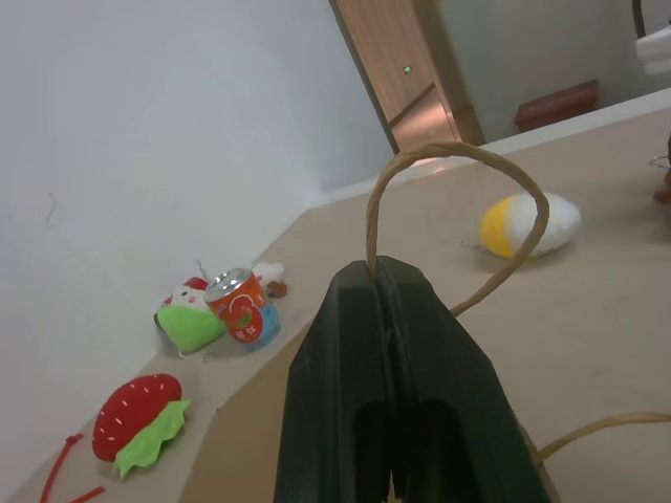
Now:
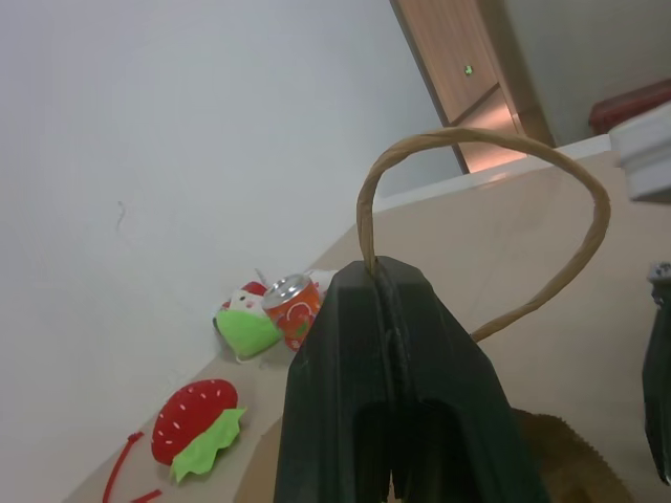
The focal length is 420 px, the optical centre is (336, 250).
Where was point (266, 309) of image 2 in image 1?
[209, 302]
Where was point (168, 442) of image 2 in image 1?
[110, 439]
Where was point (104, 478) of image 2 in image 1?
[39, 483]
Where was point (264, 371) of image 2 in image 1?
[209, 364]
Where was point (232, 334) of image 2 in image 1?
[174, 329]
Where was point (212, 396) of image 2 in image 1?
[155, 390]
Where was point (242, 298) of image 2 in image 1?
[184, 293]
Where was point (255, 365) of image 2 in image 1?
[199, 358]
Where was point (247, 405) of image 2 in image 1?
[192, 396]
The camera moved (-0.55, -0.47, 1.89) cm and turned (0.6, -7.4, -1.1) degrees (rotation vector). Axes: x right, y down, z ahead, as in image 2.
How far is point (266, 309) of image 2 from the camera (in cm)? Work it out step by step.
Match in image 1: (209, 302)
Lens distortion: small
Corrected for the turn = (209, 302) rotated by (-0.6, 7.4, 1.1) degrees = (265, 303)
Shift in y = 303 - 309 = -6 px, too small to triangulate
Depth ≈ 47.4 cm
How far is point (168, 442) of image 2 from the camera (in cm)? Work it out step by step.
Match in image 1: (110, 439)
Lens distortion: small
Corrected for the turn = (110, 439) rotated by (-0.6, 7.4, 1.1) degrees = (172, 429)
Shift in y = 429 - 442 = -13 px
Pixels from centre = 429 - 250 = 179 px
Depth = (focal length × move down - pixels from centre × move ahead) / shift = (420 × (-0.47) - 179 × 1.89) / (-13) = (-197.4 - 338.31) / (-13) = -535.71 / (-13) = 41.2 cm
